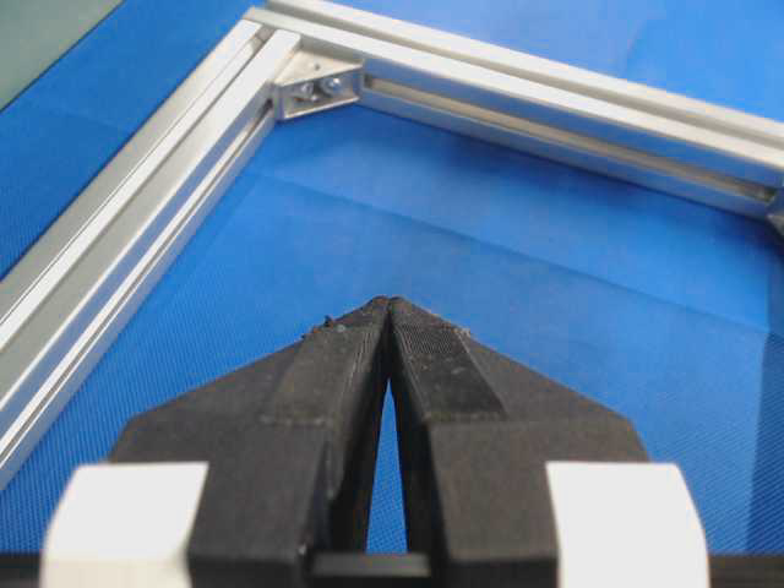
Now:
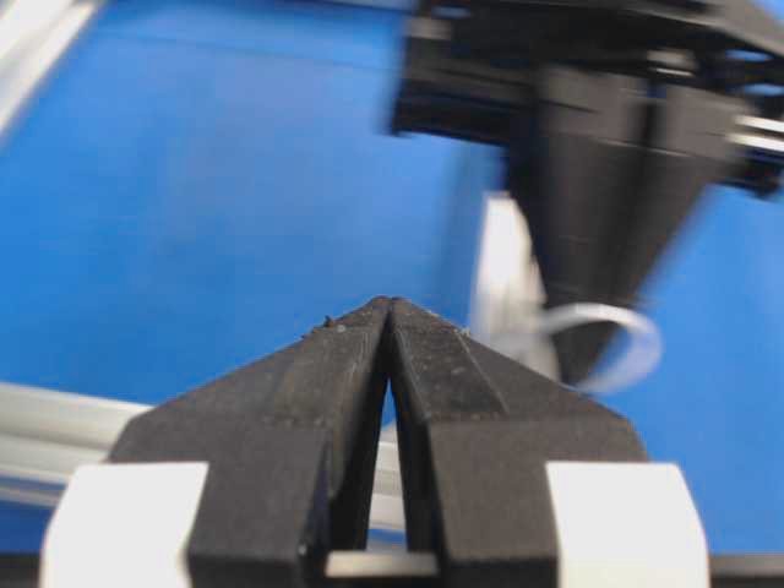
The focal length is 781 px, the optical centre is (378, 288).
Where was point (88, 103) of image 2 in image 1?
[256, 292]
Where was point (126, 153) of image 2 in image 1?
hidden
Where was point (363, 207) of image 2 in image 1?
hidden
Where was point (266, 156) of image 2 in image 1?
hidden
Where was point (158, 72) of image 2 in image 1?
[358, 252]
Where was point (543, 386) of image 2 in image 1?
on the gripper
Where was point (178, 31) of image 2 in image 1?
[391, 183]
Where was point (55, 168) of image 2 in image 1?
hidden
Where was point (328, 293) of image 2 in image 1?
out of view
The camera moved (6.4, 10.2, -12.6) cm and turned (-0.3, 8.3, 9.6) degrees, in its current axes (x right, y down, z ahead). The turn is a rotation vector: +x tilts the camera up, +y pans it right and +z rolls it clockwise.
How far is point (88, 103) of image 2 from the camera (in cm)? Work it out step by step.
Match in image 1: (256, 292)
Lens distortion: small
Corrected for the turn = (256, 292) rotated by (0.3, -8.3, -9.6) degrees = (139, 319)
Disparity in y = 319 − 103 = 216 px
Pixels from centre = 319 − 288 = 31 px
Depth = (focal length × move down − pixels from centre × move ahead) / disparity = (781 × 10.2 − 31 × (-12.6)) / 216 = (7966.2 − (-390.6)) / 216 = 8356.8 / 216 = 38.7 cm
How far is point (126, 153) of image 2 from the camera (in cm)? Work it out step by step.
Match in image 1: hidden, so can't triangulate
Depth ≈ 37.4 cm
